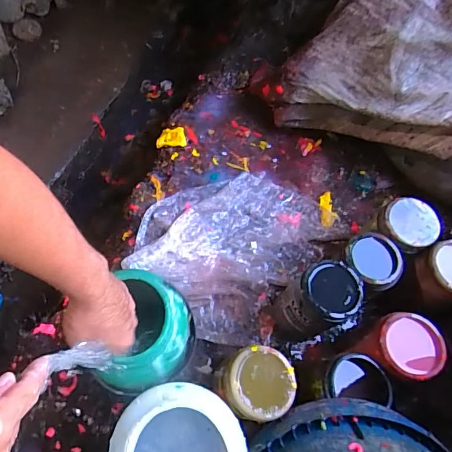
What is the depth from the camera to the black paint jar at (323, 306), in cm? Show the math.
Edge pixels: (275, 329), (359, 278)
Real span across the line of sight ≈ 16.3 cm
Span in pixels = √((359 − 275)² + (329 − 278)²) = 98 px
Focal length ≈ 410 px
Distance = focal length × real span ÷ span in pixels = 410 × 16.3 ÷ 98 = 68.2 cm
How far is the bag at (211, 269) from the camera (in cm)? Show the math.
Edge pixels: (296, 191), (196, 337)
Real span across the line of sight ≈ 34.9 cm
Span in pixels = √((296 − 196)² + (337 − 191)²) = 177 px
Distance = focal length × real span ÷ span in pixels = 410 × 34.9 ÷ 177 = 80.8 cm
